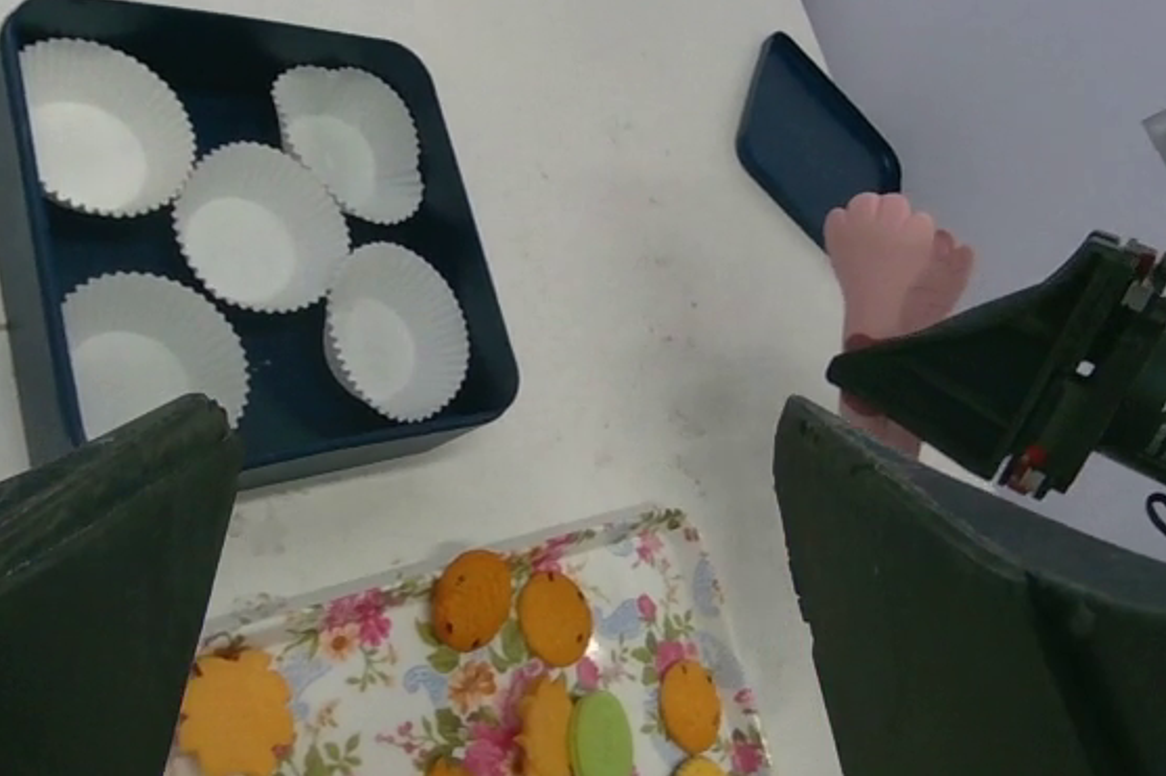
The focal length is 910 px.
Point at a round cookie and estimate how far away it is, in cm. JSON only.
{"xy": [553, 603], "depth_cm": 42.5}
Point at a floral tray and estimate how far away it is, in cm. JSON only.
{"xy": [398, 701], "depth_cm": 36.8}
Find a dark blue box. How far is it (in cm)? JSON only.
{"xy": [202, 55], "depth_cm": 38.9}
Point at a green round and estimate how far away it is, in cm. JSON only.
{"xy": [601, 749], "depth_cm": 39.9}
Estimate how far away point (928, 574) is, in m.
0.090
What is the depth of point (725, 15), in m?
0.758
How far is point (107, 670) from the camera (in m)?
0.104
